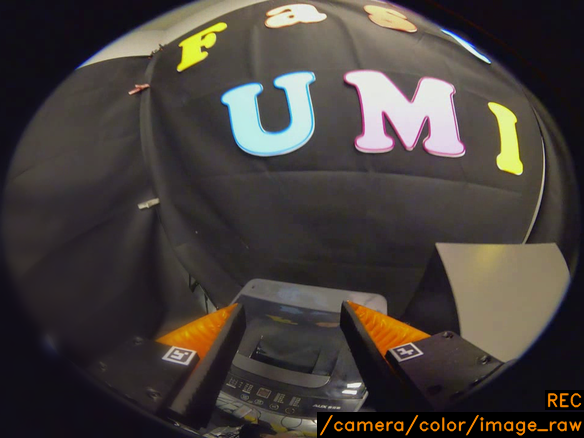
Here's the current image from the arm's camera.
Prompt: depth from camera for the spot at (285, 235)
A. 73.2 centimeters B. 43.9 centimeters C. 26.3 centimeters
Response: A. 73.2 centimeters

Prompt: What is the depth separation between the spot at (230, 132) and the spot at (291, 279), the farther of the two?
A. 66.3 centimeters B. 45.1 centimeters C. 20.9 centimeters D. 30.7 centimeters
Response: C. 20.9 centimeters

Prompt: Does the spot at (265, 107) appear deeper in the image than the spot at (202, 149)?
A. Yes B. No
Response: B. No

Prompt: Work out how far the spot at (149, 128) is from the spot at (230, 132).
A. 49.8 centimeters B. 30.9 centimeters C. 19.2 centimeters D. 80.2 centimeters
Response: A. 49.8 centimeters

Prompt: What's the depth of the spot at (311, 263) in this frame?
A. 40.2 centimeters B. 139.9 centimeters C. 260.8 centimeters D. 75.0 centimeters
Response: D. 75.0 centimeters

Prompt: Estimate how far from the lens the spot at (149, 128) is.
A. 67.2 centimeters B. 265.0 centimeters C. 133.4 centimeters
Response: A. 67.2 centimeters

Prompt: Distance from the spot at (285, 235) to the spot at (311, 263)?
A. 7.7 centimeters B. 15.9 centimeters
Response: B. 15.9 centimeters

